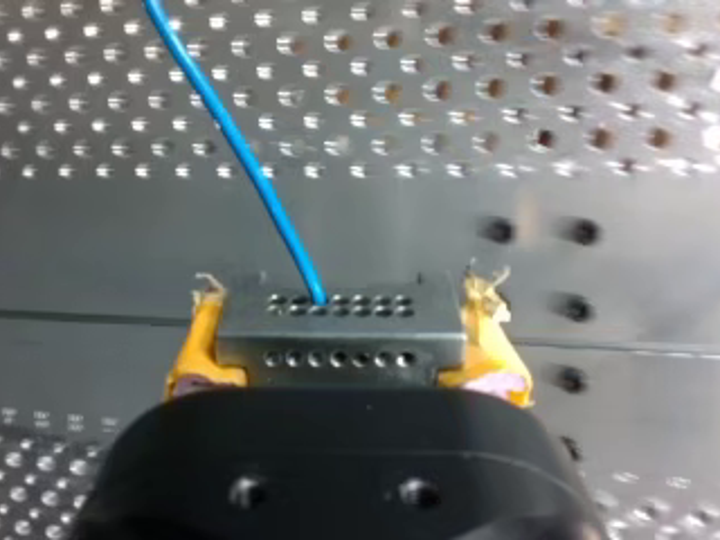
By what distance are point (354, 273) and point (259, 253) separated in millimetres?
44

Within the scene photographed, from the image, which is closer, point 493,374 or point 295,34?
point 493,374

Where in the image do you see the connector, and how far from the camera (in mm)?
(336, 322), 120 mm

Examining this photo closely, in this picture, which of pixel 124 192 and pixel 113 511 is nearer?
pixel 113 511

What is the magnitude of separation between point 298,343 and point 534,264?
0.568ft

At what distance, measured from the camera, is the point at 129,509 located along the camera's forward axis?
7.1 cm

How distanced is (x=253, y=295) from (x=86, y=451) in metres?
0.259

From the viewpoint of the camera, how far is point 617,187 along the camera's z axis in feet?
0.848

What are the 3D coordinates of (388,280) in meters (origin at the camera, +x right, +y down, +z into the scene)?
(0.012, 0.004, 0.287)

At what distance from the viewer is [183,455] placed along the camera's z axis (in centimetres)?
7.8

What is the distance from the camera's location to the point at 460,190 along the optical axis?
273 mm

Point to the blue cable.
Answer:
[235,136]

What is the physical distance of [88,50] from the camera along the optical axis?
303 millimetres

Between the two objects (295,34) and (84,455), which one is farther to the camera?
(84,455)

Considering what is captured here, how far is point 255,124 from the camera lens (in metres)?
0.289

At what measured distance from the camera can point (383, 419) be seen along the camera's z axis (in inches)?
3.34

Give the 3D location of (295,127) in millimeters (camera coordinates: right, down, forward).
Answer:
(-27, -60, 285)

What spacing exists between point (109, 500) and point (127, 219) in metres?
0.257

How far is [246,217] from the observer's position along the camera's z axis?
29.8 cm
